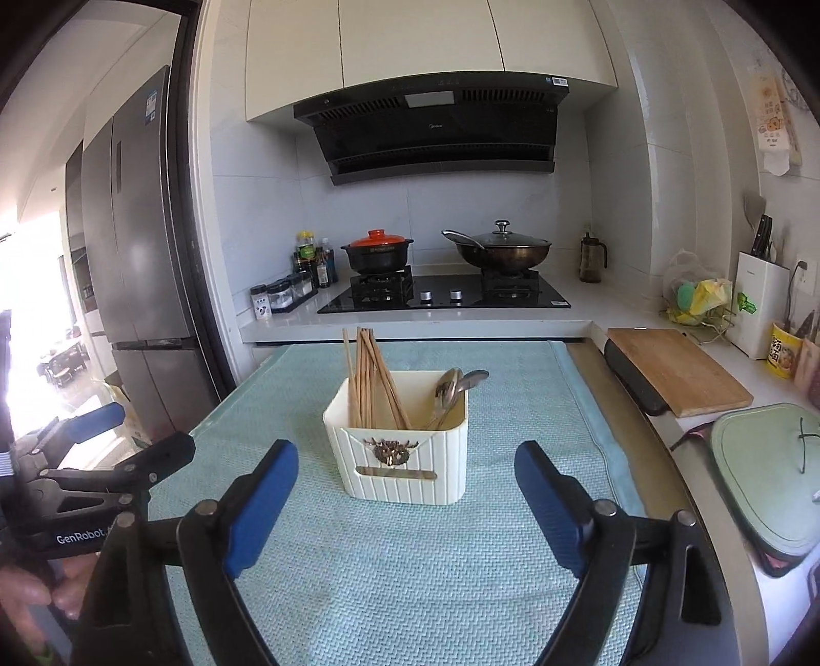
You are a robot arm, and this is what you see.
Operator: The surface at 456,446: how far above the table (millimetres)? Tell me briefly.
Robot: Measured up from the table, the surface at 456,446 is at 101 mm.
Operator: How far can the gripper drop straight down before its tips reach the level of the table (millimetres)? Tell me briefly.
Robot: To bring its tips level with the table, the hand must descend 239 mm.
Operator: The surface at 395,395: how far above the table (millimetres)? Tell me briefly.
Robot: The surface at 395,395 is 97 mm above the table.
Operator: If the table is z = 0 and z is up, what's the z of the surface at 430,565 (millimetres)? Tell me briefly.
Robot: Relative to the table, the height of the surface at 430,565 is 0 mm.
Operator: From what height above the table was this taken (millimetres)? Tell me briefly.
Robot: The lens's height over the table is 329 mm.
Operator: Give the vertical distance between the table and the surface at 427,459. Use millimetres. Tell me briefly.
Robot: The surface at 427,459 is 86 mm above the table.
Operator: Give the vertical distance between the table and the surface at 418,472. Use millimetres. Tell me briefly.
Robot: The surface at 418,472 is 64 mm above the table.
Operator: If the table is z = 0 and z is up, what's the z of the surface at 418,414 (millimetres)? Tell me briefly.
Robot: Relative to the table, the height of the surface at 418,414 is 63 mm.
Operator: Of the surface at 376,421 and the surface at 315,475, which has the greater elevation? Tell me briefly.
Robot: The one that's higher is the surface at 376,421.
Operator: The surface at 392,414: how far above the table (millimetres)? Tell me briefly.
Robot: The surface at 392,414 is 74 mm above the table.
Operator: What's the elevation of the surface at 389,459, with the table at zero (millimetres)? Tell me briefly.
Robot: The surface at 389,459 is 85 mm above the table.
